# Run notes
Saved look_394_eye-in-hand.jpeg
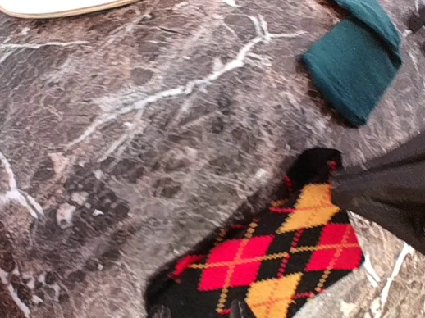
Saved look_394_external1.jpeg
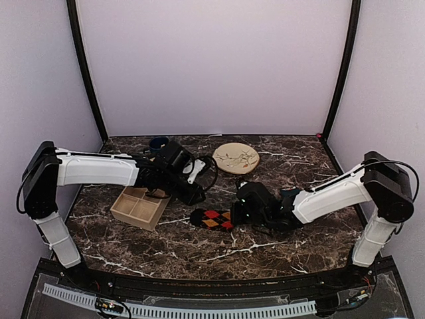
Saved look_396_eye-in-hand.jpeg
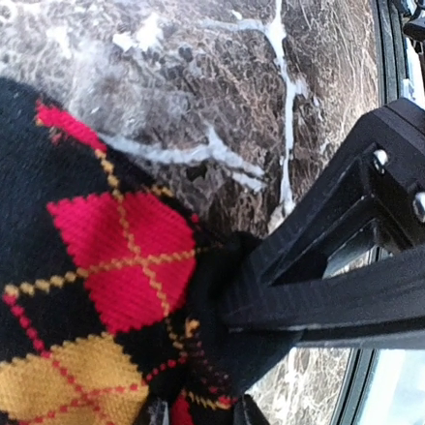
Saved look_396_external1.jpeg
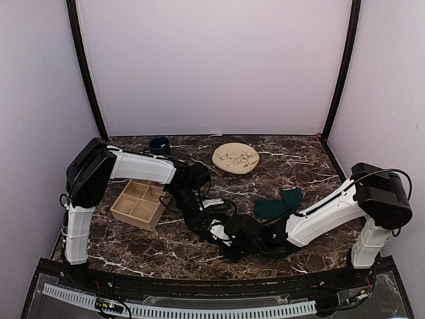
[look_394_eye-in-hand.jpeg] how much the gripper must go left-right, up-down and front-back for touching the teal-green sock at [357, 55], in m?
right 0.159 metres / up 0.090 metres / forward 0.194 metres

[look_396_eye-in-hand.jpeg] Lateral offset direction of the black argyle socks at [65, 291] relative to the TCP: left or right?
left

